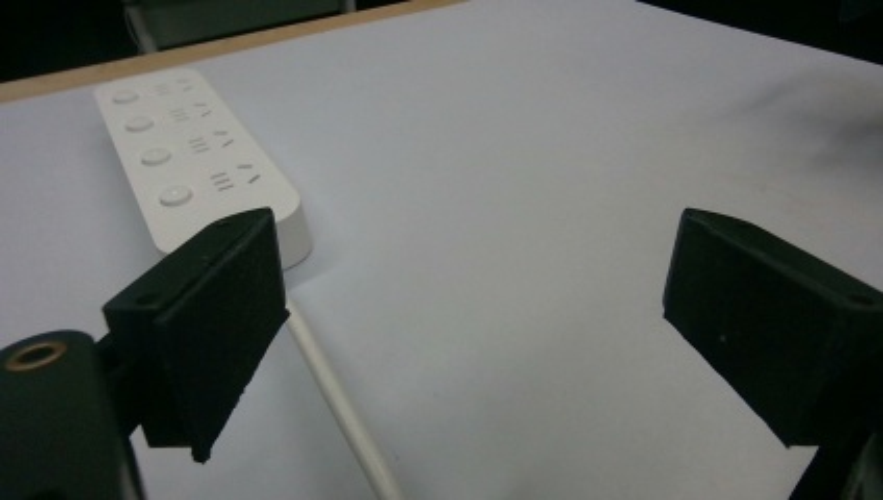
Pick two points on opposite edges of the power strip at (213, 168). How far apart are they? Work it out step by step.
Actual size ≈ 6.6 cm
Endpoints: (138, 199), (262, 148)
Size in pixels = √((262 − 138)² + (199 − 148)²) = 134 px
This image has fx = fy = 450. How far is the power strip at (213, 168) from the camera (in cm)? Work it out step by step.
Depth = focal length × actual size / size in pixels = 450 × 6.6 / 134 = 22.2 cm
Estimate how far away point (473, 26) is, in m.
0.51
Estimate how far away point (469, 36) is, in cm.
48.7
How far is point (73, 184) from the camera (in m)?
0.28
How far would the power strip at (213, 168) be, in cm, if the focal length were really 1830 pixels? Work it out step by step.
Depth = focal length × actual size / size in pixels = 1830 × 6.6 / 134 = 90.1 cm
